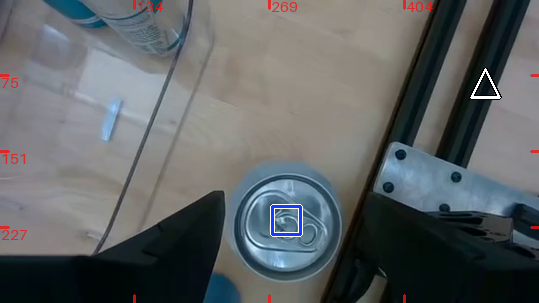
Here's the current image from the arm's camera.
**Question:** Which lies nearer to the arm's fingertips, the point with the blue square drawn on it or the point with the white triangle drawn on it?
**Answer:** point with the blue square drawn on it

